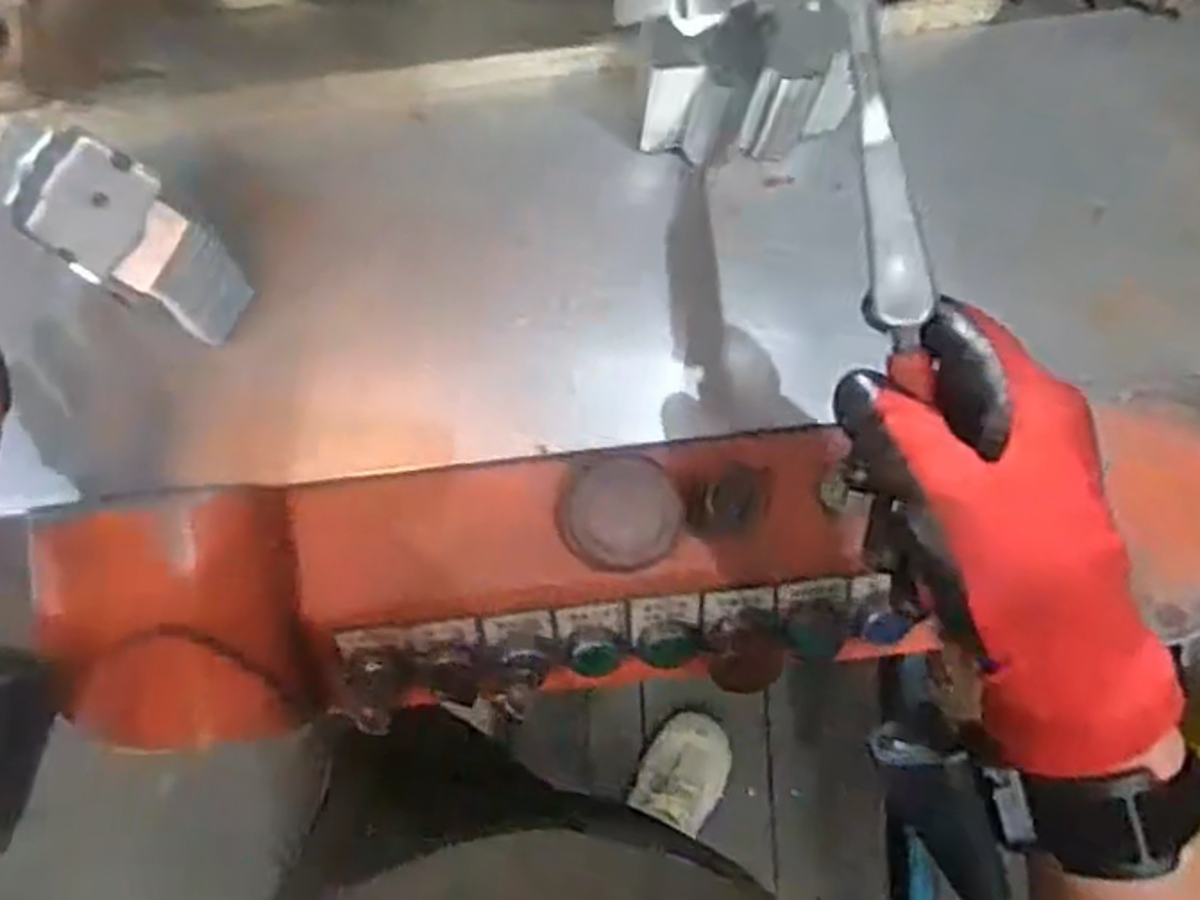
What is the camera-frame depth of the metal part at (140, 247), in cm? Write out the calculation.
Edges: (0, 142), (244, 314)
Real span across the line of sight ≈ 14.5 cm
Span in pixels = sqrt((244 - 0)^2 + (314 - 142)^2) = 299 px
Focal length ≈ 1050 px
Distance from the camera = focal length * real span / span in pixels = 1050 * 14.5 / 299 = 50.9 cm
